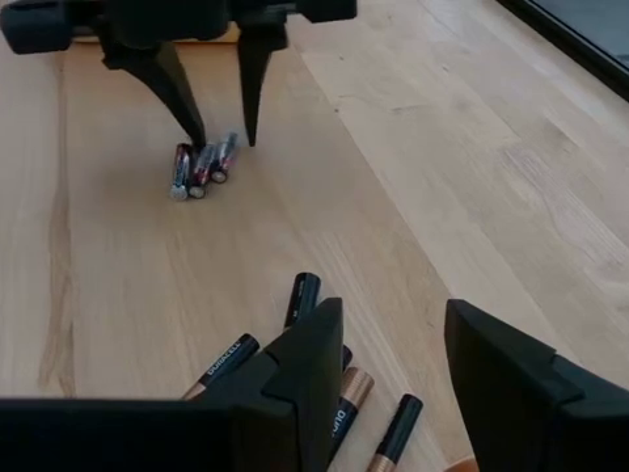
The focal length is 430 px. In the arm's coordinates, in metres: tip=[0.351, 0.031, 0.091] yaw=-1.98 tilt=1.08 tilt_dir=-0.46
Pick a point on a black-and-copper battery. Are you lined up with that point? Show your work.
Black-and-copper battery: at (393, 445)
Where the gripper would land if lowered vertically: (362, 433)
Gap right in the picture ≈ 0.012 m
Gap up in the picture ≈ -0.006 m
Picture right, in the arm's axes = (cos(yaw), sin(yaw)) = (cos(-1.98), sin(-1.98)) = (-0.398, -0.917)
Picture up, in the arm's axes = (-sin(yaw), cos(yaw)) = (0.917, -0.398)
Move = gap right × picture right + gap up × picture up = 0.012 × (-0.398, -0.917) + (-0.006) × (0.917, -0.398) = (-0.010, -0.009) m
New position = tip + move = (0.351, 0.031) + (-0.010, -0.009) = (0.341, 0.022) m
Length of the move = √((-0.010)² + (-0.009)²) = 0.013 m
Lined up (within 0.02 m)? 0.013 < 0.02, so yes
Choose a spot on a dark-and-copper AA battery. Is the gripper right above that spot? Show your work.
Dark-and-copper AA battery: at (358, 382)
Where the gripper would land if lowered vertically: (362, 433)
Gap right in the picture ≈ -0.002 m
Gap up in the picture ≈ 0.020 m
Picture right, in the arm's axes = (cos(yaw), sin(yaw)) = (cos(-1.98), sin(-1.98)) = (-0.398, -0.917)
Picture up, in the arm's axes = (-sin(yaw), cos(yaw)) = (0.917, -0.398)
Move = gap right × picture right + gap up × picture up = -0.002 × (-0.398, -0.917) + 0.020 × (0.917, -0.398) = (0.019, -0.006) m
New position = tip + move = (0.351, 0.031) + (0.019, -0.006) = (0.370, 0.025) m
Length of the move = √(0.019² + (-0.006)²) = 0.01992 m
Lined up (within 0.02 m)? 0.01992 < 0.02, so yes
